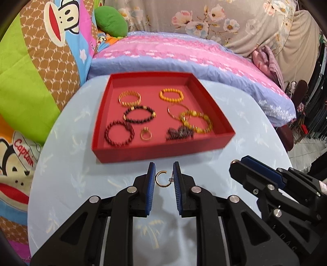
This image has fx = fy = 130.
<question>Give the depth of the spot at (249, 83) relative to the camera. Report lengths in cm. Number only.</question>
<answer>45.9</answer>
<question>What distance is the red tray at (155, 156) from the camera at in cm? Number only.</question>
<answer>20.2</answer>
<question>what is distance of the spot at (250, 155) to the camera
Report lengths in cm. Number only.</question>
<answer>23.5</answer>
<question>Check the photo: how much farther is the spot at (175, 105) than the spot at (148, 134) in cm? Number only.</question>
<answer>6.5</answer>
<question>Give me the range from the camera to the spot at (153, 232). Report lengths in cm. Number only.</question>
<answer>13.7</answer>
<question>Estimate the true distance between the red tray at (155, 156) and the spot at (153, 232). Report lengths in cm. Number only.</question>
<answer>12.2</answer>
<question>I need the actual distance from the spot at (250, 155) to the spot at (249, 83), not the on-screen one. Report lengths in cm. Number only.</question>
<answer>41.5</answer>
